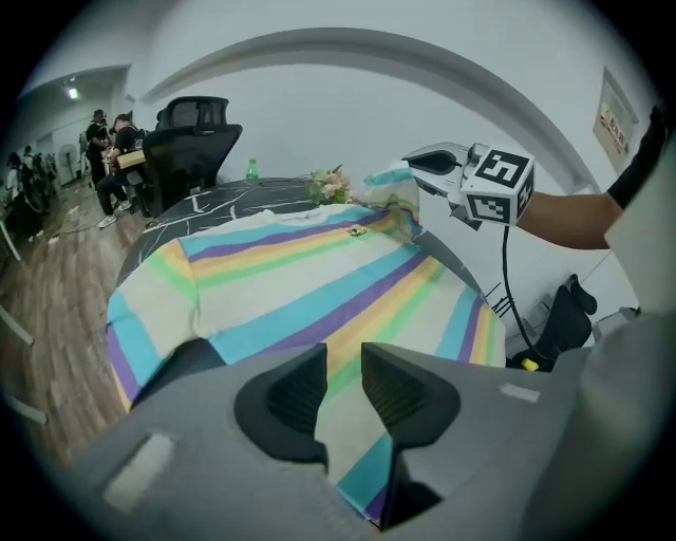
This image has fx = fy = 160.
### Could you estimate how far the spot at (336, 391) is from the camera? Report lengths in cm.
12.7 cm

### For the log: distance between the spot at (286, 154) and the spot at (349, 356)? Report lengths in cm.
114.0 cm

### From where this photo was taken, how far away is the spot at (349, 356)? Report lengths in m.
0.155 m

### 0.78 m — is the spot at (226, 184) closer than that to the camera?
yes

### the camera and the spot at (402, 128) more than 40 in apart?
no

